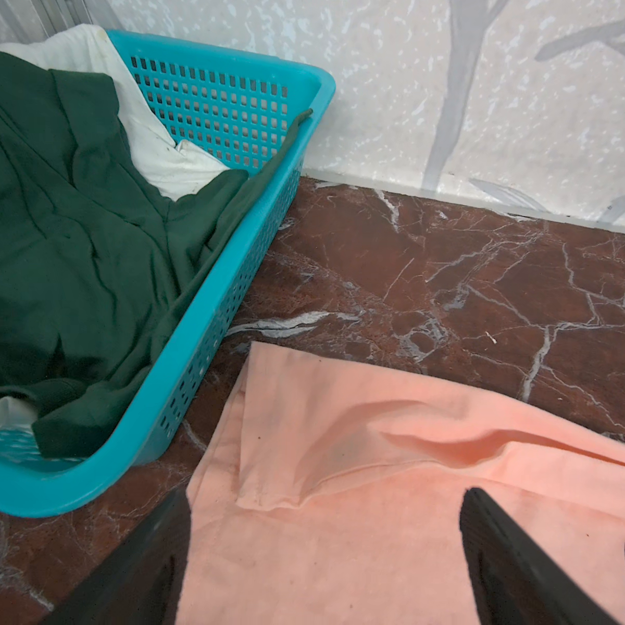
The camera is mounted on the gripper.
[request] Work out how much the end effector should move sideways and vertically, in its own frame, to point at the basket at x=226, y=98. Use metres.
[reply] 0.096 to the left / 0.108 up
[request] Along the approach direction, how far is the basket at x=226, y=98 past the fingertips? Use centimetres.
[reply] 34.4
